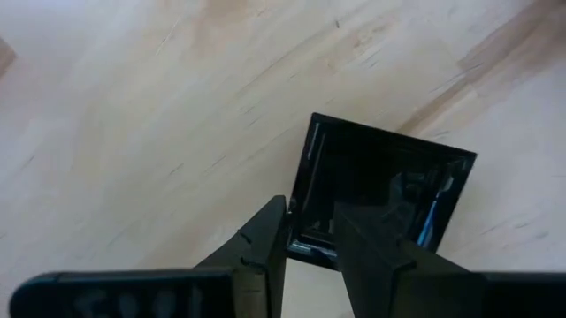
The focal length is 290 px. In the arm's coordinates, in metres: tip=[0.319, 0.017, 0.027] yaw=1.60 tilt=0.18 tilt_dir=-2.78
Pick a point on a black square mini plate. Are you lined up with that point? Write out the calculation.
Black square mini plate: at (376, 170)
Where the gripper would land: (311, 205)
Gap right in the picture ≈ 0.025 m
Gap up in the picture ≈ 0.015 m
Picture right, in the arm's axes = (cos(yaw), sin(yaw)) = (cos(1.60), sin(1.60)) = (-0.029, 1.000)
Picture up, in the arm's axes = (-sin(yaw), cos(yaw)) = (-1.000, -0.029)
Move = gap right * picture right + gap up * picture up = 0.025 * (-0.029, 1.000) + 0.015 * (-1.000, -0.029) = (-0.016, 0.025) m
Goal = tip + move = (0.319, 0.017) + (-0.016, 0.025) = (0.303, 0.042) m
Length of the move = sqrt((-0.016)^2 + 0.025^2) = 0.030 m
Lined up (within 0.02 m)? 0.030 >= 0.02, so no
